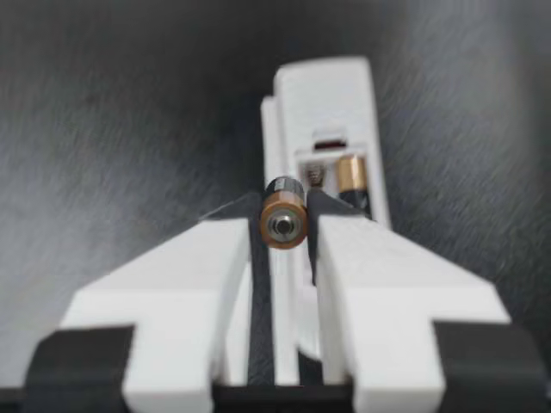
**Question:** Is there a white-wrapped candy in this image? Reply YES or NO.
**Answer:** NO

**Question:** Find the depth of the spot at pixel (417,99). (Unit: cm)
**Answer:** 27.9 centimetres

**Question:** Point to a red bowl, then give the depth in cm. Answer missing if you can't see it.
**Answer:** missing

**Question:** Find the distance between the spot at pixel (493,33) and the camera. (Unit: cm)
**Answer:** 29.1 centimetres

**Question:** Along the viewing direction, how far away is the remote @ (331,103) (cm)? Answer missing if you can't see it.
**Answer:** 25.3 centimetres

